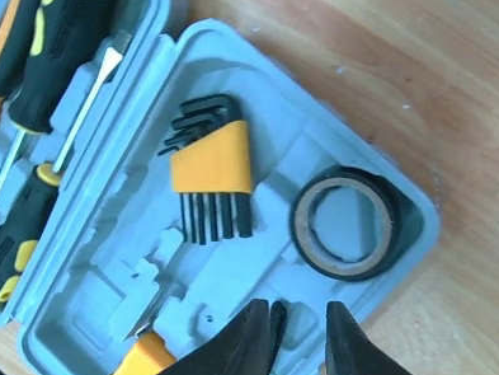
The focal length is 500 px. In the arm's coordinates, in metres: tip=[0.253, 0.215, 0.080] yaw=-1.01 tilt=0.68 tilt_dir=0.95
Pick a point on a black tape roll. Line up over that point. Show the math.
Black tape roll: at (347, 220)
Spot straight below the gripper: (338, 269)
Error right in the picture ≈ 0.002 m
Error up in the picture ≈ 0.020 m
Picture right, in the arm's axes = (cos(yaw), sin(yaw)) = (cos(-1.01), sin(-1.01)) = (0.532, -0.847)
Picture up, in the arm's axes = (-sin(yaw), cos(yaw)) = (0.847, 0.532)
Move = error right * picture right + error up * picture up = 0.002 * (0.532, -0.847) + 0.020 * (0.847, 0.532) = (0.018, 0.009) m
Target = tip + move = (0.253, 0.215) + (0.018, 0.009) = (0.271, 0.224) m
Length of the move = sqrt(0.018^2 + 0.009^2) = 0.02012 m
Lined up before moving (within 0.02 m)? 0.02012 >= 0.02, so no
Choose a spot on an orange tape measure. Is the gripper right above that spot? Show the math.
Orange tape measure: at (141, 364)
Spot straight below the gripper: (338, 269)
Error right in the picture ≈ -0.093 m
Error up in the picture ≈ -0.052 m
Picture right, in the arm's axes = (cos(yaw), sin(yaw)) = (cos(-1.01), sin(-1.01)) = (0.532, -0.847)
Picture up, in the arm's axes = (-sin(yaw), cos(yaw)) = (0.847, 0.532)
Move = error right * picture right + error up * picture up = -0.093 * (0.532, -0.847) + (-0.052) * (0.847, 0.532) = (-0.094, 0.051) m
Target = tip + move = (0.253, 0.215) + (-0.094, 0.051) = (0.159, 0.266) m
Length of the move = sqrt((-0.094)^2 + 0.051^2) = 0.107 m
Lined up (within 0.02 m)? 0.107 >= 0.02, so no
